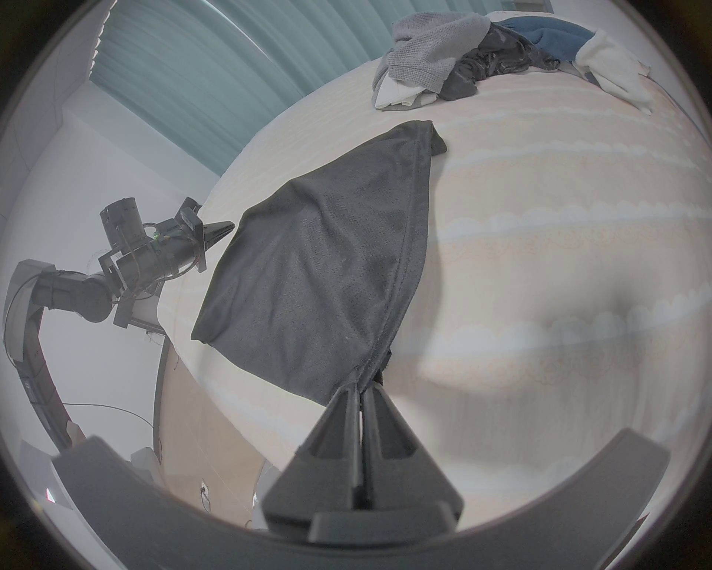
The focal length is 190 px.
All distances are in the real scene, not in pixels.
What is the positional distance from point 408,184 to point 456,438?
17.5 centimetres

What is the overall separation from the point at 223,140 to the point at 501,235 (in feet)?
8.19

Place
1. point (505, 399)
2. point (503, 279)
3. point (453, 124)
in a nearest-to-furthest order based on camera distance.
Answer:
point (505, 399)
point (503, 279)
point (453, 124)

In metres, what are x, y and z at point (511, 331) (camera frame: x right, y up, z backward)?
(0.086, -0.025, -0.086)

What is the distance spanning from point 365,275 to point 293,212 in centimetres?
13.1

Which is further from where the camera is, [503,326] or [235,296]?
[235,296]

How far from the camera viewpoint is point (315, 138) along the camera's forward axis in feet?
1.12

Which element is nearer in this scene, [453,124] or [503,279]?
[503,279]

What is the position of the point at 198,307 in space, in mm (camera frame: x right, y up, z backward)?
(-332, -46, -336)

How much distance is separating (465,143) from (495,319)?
0.17 meters

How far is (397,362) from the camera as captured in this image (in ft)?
0.37

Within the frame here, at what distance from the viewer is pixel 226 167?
1.83 meters

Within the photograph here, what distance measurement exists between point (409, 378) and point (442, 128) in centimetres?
25.0

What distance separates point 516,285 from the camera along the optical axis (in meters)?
0.09

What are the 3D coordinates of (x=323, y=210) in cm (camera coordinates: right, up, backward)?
(-2.7, 6.5, -16.0)

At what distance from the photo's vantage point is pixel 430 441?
0.09 metres

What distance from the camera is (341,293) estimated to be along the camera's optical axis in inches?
5.10

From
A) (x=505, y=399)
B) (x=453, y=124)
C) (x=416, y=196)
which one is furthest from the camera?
(x=453, y=124)

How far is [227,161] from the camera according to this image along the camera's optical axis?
174.9 cm

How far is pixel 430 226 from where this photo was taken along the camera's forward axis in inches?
5.33

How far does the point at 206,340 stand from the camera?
22.8 centimetres

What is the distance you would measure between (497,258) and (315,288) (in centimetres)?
13.0

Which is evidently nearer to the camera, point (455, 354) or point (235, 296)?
point (455, 354)
